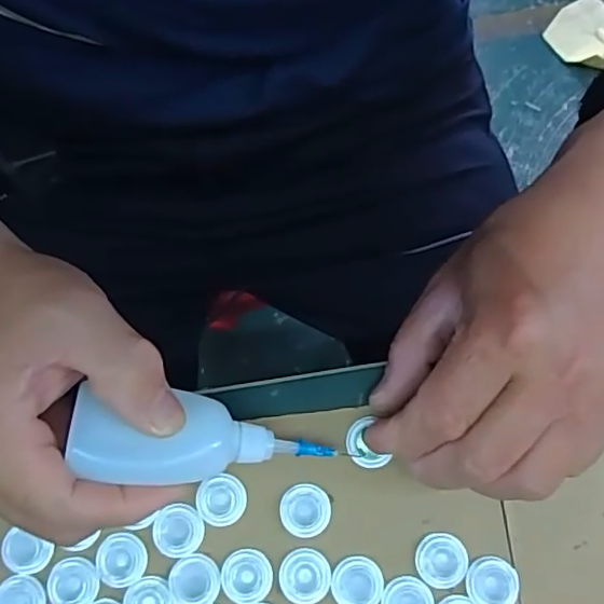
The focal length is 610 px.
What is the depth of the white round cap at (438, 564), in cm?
27.0
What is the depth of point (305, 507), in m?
0.274
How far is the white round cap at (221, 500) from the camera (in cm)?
27.7
